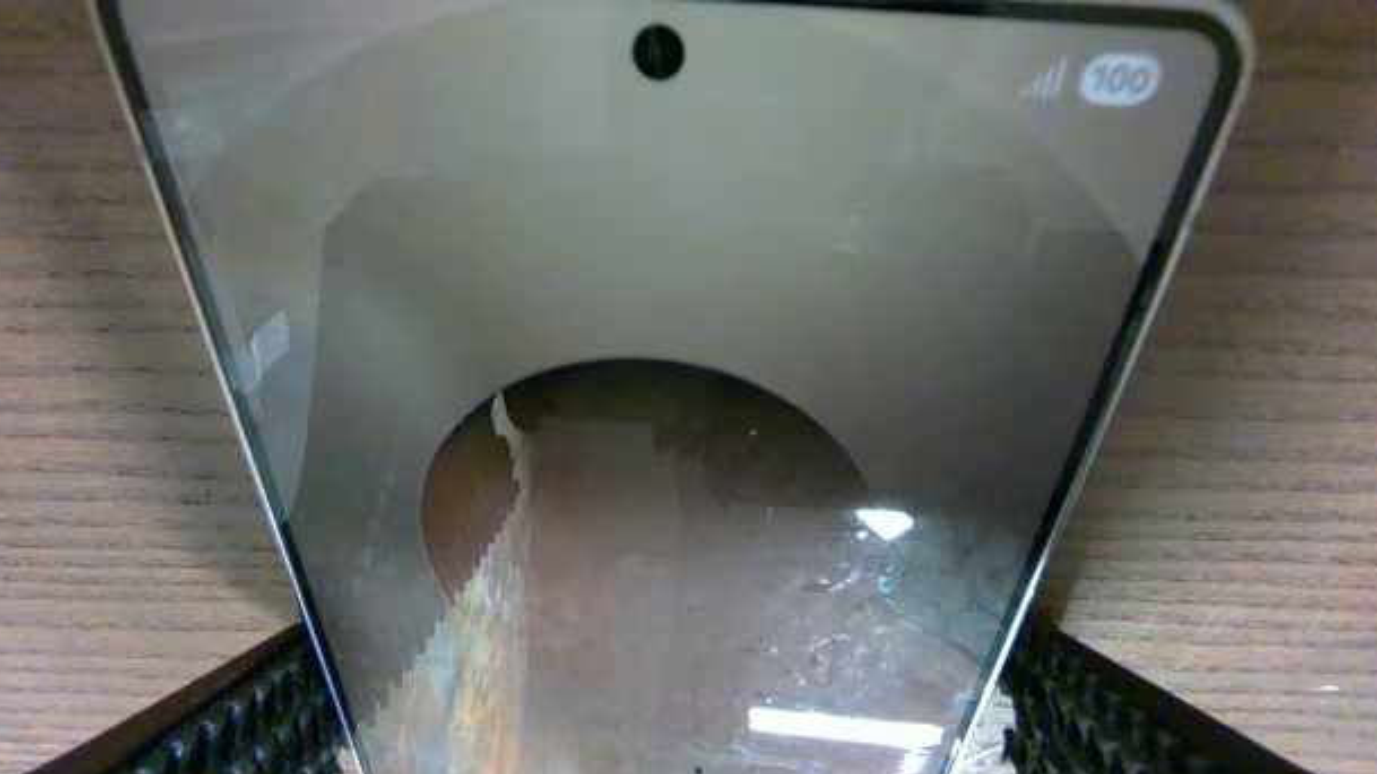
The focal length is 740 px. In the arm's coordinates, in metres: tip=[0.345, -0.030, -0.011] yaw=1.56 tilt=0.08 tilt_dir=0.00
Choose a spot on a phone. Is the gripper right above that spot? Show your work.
Phone: pixel (674, 279)
Going straight down, the gripper lands at: (687, 668)
Offset right in the image ≈ -0.001 m
Offset up in the image ≈ 0.056 m
Image right, in the arm's axes = (cos(yaw), sin(yaw)) = (cos(1.56), sin(1.56)) = (0.011, 1.000)
Image up, in the arm's axes = (-sin(yaw), cos(yaw)) = (-1.000, 0.011)
Move = offset right × image right + offset up × image up = -0.001 × (0.011, 1.000) + 0.056 × (-1.000, 0.011) = (-0.056, 0.000) m
Target = tip + move = (0.345, -0.030) + (-0.056, 0.000) = (0.289, -0.030) m
Distance to move = √((-0.056)² + 0.000²) = 0.056 m
Lined up (within 0.02 m)? 0.056 ≥ 0.02, so no
